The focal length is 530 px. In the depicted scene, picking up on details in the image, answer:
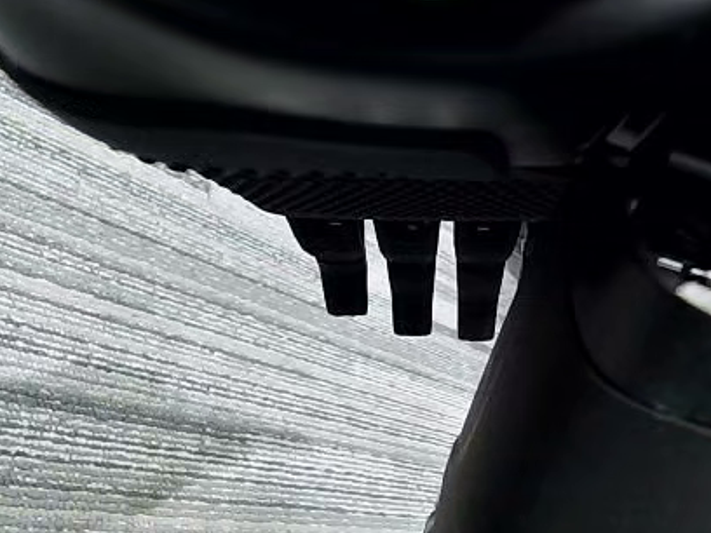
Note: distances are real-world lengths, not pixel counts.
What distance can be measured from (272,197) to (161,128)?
0.86 inches

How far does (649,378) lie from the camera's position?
4.0 centimetres

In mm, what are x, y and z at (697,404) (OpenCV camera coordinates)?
(28, 11, 38)

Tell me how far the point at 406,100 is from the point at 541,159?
1.5cm

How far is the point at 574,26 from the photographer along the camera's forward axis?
0.145ft

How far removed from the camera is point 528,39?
4.5cm

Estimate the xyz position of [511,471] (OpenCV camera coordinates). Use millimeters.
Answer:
(16, 21, 51)

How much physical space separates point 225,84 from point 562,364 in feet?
0.130

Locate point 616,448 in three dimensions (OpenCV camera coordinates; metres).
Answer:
(0.023, 0.016, 0.043)

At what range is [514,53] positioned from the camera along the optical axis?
0.046 meters

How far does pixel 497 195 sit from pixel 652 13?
0.025 meters

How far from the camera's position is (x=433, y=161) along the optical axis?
0.182ft

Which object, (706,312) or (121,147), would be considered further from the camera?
(121,147)

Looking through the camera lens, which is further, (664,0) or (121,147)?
(121,147)

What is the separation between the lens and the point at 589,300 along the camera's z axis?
44 millimetres

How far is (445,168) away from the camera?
0.187 feet

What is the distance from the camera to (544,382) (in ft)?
0.155

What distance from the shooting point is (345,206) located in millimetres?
74

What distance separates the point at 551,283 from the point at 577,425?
0.015 metres

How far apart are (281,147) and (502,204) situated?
0.086ft
